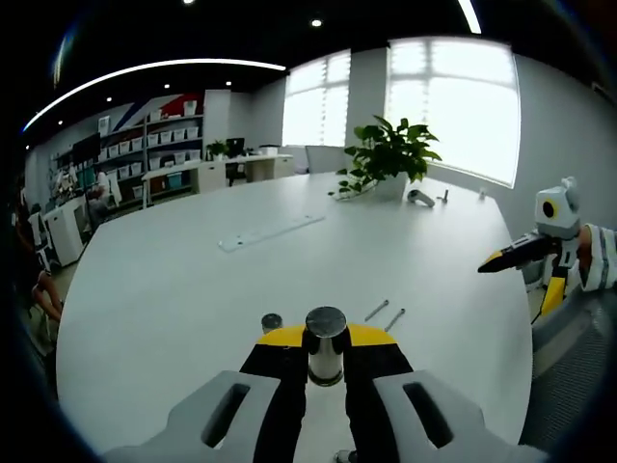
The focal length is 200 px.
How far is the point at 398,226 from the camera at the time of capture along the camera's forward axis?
1.822ft

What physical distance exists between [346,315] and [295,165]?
395.2 cm

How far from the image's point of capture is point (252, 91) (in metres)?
4.425

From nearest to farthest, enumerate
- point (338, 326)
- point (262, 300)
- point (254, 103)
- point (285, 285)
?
point (338, 326) < point (262, 300) < point (285, 285) < point (254, 103)

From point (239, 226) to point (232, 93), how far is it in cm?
574.7

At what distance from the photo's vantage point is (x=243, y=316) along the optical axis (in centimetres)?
24.1

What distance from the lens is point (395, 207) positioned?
717 millimetres

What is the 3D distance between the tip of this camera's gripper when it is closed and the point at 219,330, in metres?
0.176

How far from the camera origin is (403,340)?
216 mm

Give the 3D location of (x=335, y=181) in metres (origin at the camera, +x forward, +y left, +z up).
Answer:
(1.089, -0.075, 0.296)

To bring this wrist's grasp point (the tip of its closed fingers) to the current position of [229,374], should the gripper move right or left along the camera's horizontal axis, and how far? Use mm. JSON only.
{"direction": "left", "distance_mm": 37}

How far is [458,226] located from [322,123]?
323.9 centimetres

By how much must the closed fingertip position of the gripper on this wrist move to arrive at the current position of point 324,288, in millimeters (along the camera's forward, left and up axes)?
(190, 0, -23)

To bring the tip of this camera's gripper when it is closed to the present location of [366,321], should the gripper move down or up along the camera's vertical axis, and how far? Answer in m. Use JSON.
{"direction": "down", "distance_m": 0.054}

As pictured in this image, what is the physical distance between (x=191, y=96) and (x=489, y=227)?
5982 millimetres

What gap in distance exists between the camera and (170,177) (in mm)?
3633

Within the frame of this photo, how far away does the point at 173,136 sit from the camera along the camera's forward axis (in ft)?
11.211

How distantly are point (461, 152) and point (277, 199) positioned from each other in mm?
2193

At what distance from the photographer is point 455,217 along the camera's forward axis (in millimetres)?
682

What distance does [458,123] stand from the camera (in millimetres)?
1681

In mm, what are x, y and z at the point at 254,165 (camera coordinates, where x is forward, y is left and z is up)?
(3427, 1249, 1287)

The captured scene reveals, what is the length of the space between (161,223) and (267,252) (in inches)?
16.45

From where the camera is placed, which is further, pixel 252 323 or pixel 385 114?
pixel 385 114

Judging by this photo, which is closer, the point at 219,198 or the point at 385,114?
the point at 219,198

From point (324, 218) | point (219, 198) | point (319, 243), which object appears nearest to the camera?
point (319, 243)

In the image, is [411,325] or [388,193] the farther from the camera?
[388,193]

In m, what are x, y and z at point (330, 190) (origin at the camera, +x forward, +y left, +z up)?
(0.902, -0.035, 0.204)
